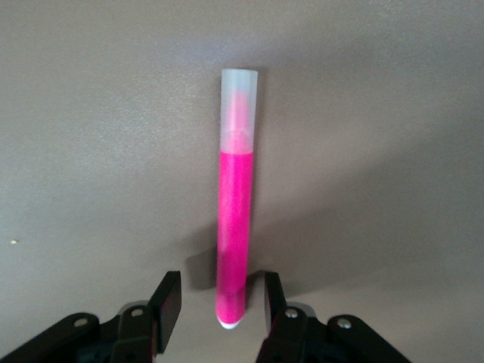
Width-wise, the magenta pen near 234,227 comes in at 1.5 centimeters.
